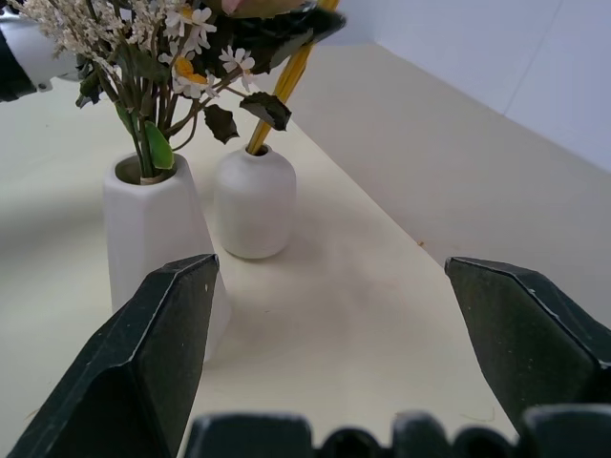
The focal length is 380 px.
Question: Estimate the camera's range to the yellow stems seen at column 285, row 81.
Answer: 230 mm.

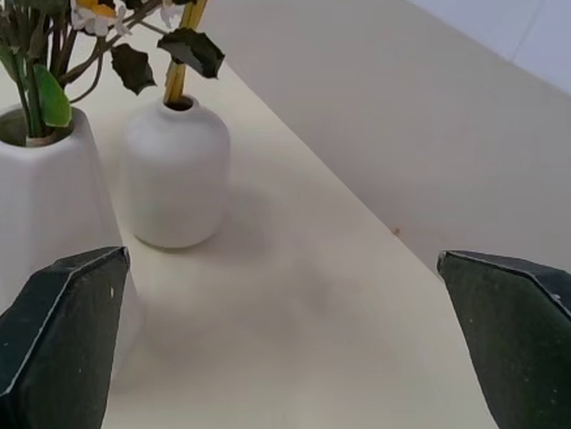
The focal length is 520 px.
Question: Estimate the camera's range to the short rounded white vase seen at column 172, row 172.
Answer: 306 mm.

